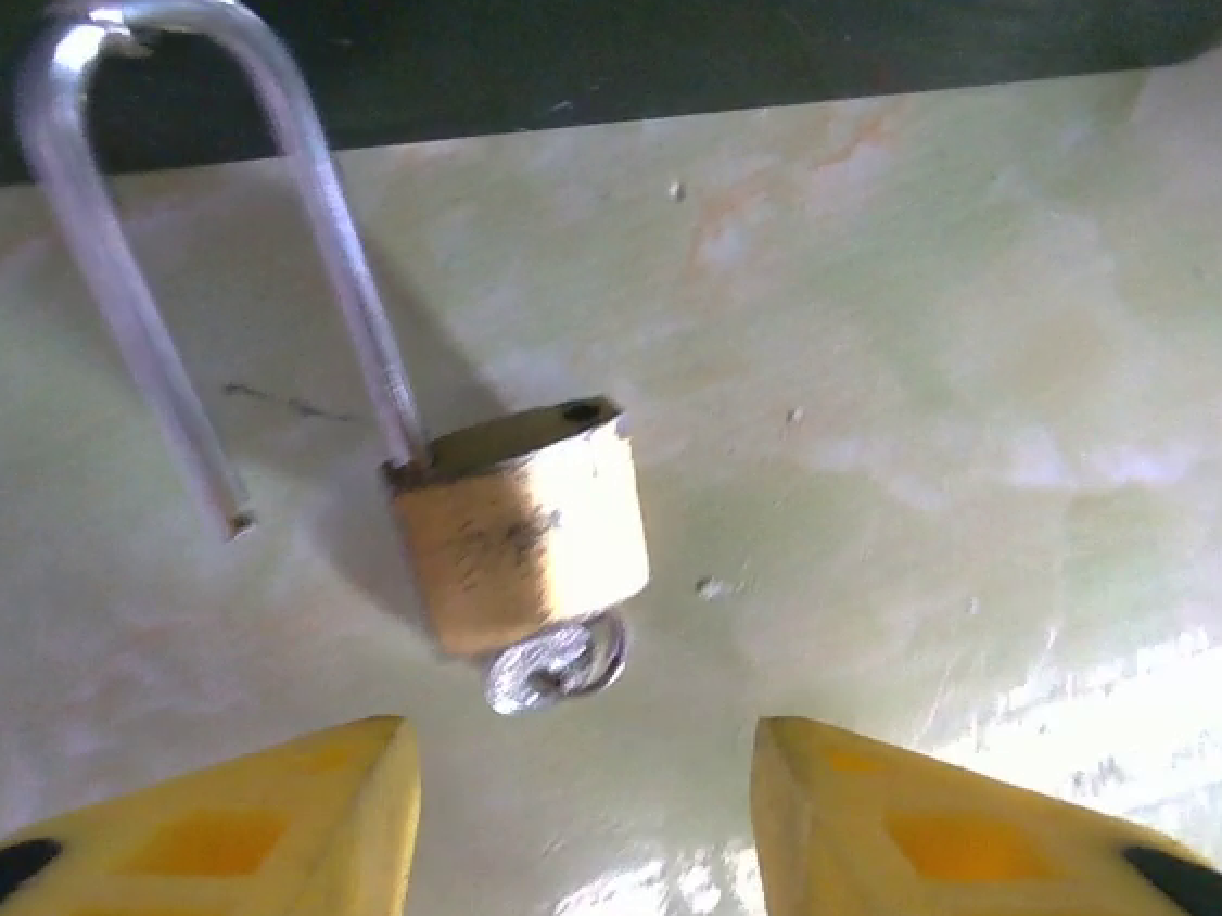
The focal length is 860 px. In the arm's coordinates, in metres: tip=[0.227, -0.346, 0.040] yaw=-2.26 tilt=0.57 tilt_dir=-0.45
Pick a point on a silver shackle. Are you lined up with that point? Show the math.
Silver shackle: at (166, 1)
Where the gripper would land: (611, 657)
Offset right in the picture ~ -0.031 m
Offset up in the picture ~ 0.065 m
Picture right, in the arm's axes = (cos(yaw), sin(yaw)) = (cos(-2.26), sin(-2.26)) = (-0.636, -0.772)
Picture up, in the arm's axes = (-sin(yaw), cos(yaw)) = (0.772, -0.636)
Move = offset right * picture right + offset up * picture up = -0.031 * (-0.636, -0.772) + 0.065 * (0.772, -0.636) = (0.070, -0.017) m
New position = tip + move = (0.227, -0.346) + (0.070, -0.017) = (0.297, -0.363) m
Distance to move = sqrt(0.070**2 + (-0.017)**2) = 0.072 m
Lined up (within 0.02 m)? 0.072 >= 0.02, so no
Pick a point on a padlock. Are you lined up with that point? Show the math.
Padlock: at (517, 511)
Where the gripper would land: (611, 657)
Offset right in the picture ~ -0.008 m
Offset up in the picture ~ 0.022 m
Picture right, in the arm's axes = (cos(yaw), sin(yaw)) = (cos(-2.26), sin(-2.26)) = (-0.636, -0.772)
Picture up, in the arm's axes = (-sin(yaw), cos(yaw)) = (0.772, -0.636)
Move = offset right * picture right + offset up * picture up = -0.008 * (-0.636, -0.772) + 0.022 * (0.772, -0.636) = (0.022, -0.008) m
New position = tip + move = (0.227, -0.346) + (0.022, -0.008) = (0.249, -0.354) m
Distance to move = sqrt(0.022**2 + (-0.008)**2) = 0.023 m
Lined up (within 0.02 m)? 0.023 >= 0.02, so no
